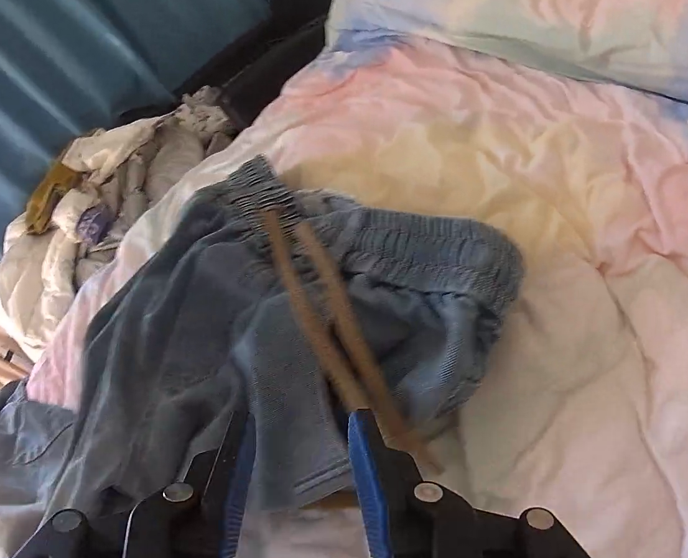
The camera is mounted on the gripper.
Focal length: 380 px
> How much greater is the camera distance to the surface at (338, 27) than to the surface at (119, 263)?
16.2 cm
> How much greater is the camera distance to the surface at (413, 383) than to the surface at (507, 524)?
12.6 cm
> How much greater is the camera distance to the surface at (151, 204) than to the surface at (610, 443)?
73.6 cm
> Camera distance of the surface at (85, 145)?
91.3 cm
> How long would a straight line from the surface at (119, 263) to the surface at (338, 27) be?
60.7 cm
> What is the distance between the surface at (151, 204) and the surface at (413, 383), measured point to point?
92.6 cm
